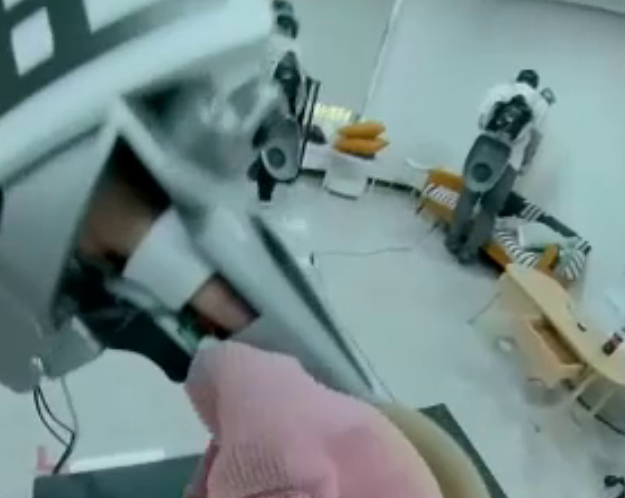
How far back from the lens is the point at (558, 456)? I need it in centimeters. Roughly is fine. 122 centimeters
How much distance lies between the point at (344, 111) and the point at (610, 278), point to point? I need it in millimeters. 3035 millimeters
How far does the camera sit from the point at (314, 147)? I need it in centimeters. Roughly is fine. 379 centimeters
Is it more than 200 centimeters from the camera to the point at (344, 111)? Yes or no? Yes
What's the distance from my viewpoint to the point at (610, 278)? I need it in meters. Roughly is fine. 2.20 meters
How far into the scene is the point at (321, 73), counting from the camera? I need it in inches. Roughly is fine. 140 inches
